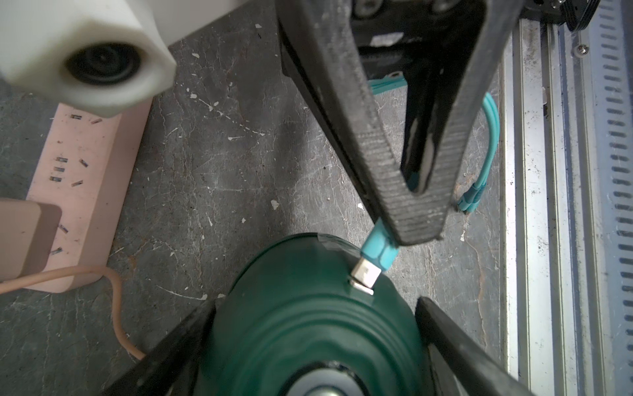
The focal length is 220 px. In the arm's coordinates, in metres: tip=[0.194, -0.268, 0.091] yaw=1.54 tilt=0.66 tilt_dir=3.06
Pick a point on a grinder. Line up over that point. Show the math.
Grinder: pixel (309, 329)
Where the gripper would land: (315, 314)
Gap right in the image ≈ -0.004 m
Gap up in the image ≈ 0.006 m, ignoring height (the point only appears below the landing spot because of the viewpoint)
Image right, in the arm's axes = (cos(yaw), sin(yaw)) = (cos(1.54), sin(1.54)) = (0.031, 1.000)
Image up, in the arm's axes = (-sin(yaw), cos(yaw)) = (-1.000, 0.031)
Move = gap right × image right + gap up × image up = -0.004 × (0.031, 1.000) + 0.006 × (-1.000, 0.031) = (-0.006, -0.004) m
New position = tip + move = (0.194, -0.268) + (-0.006, -0.004) = (0.188, -0.272) m
Length of the move = √((-0.006)² + (-0.004)²) = 0.007 m
Lined up before the move (within 0.02 m)? 0.007 < 0.02, so yes
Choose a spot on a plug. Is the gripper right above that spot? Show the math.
Plug: pixel (378, 247)
Where the gripper would land: (315, 314)
Gap right in the image ≈ 0.017 m
Gap up in the image ≈ 0.028 m
Image right, in the arm's axes = (cos(yaw), sin(yaw)) = (cos(1.54), sin(1.54)) = (0.031, 1.000)
Image up, in the arm's axes = (-sin(yaw), cos(yaw)) = (-1.000, 0.031)
Move = gap right × image right + gap up × image up = 0.017 × (0.031, 1.000) + 0.028 × (-1.000, 0.031) = (-0.027, 0.018) m
New position = tip + move = (0.194, -0.268) + (-0.027, 0.018) = (0.167, -0.250) m
Length of the move = √((-0.027)² + 0.018²) = 0.032 m
Lined up (within 0.02 m)? 0.032 ≥ 0.02, so no
